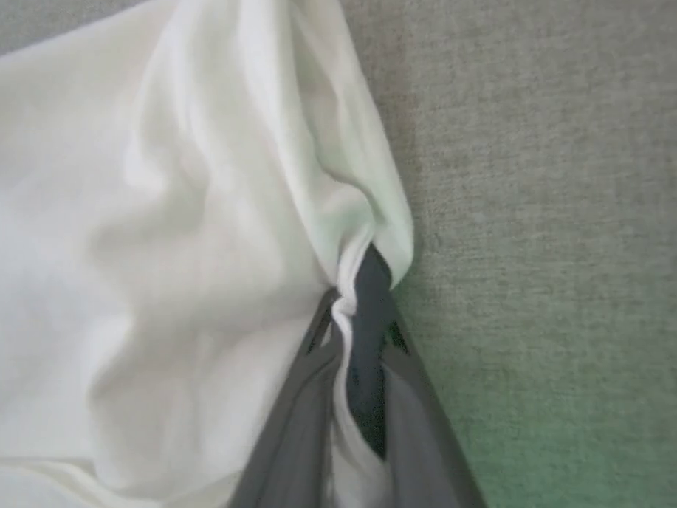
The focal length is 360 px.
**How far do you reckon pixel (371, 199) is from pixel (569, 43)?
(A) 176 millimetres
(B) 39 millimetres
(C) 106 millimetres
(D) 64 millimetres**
D

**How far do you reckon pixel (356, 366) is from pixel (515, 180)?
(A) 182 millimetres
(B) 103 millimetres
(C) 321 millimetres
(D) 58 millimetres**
D

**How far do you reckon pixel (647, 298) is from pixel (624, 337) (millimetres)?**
10 millimetres

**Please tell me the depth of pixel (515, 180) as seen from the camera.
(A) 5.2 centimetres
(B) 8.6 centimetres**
B

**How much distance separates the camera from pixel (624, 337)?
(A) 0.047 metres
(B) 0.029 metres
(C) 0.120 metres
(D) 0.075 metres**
D

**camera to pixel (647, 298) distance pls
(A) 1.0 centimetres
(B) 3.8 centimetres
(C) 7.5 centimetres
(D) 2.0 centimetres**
C

